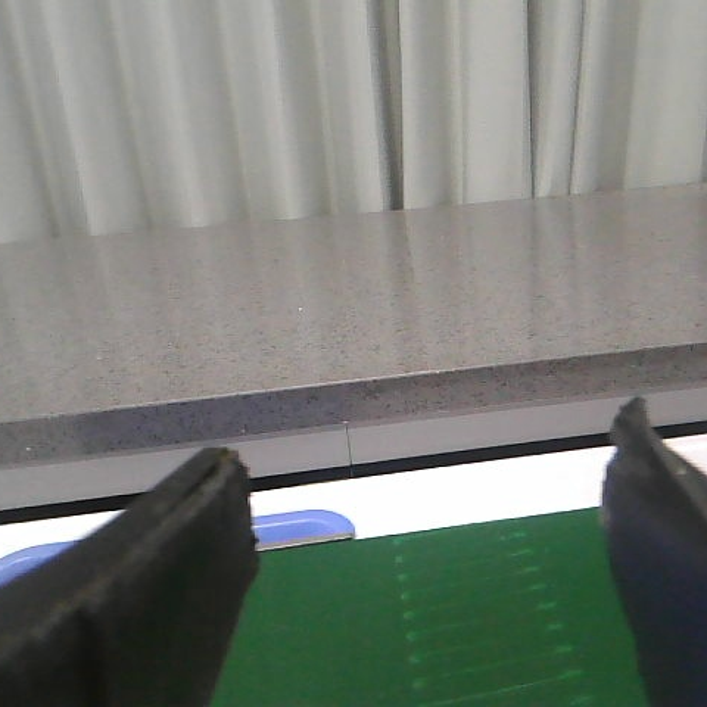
Along its own axes, the gripper should go toward the glossy green conveyor belt by 0.03 m to the right and 0.21 m down.
The glossy green conveyor belt lies ahead of the gripper tips, along the gripper axis, by 0.21 m.
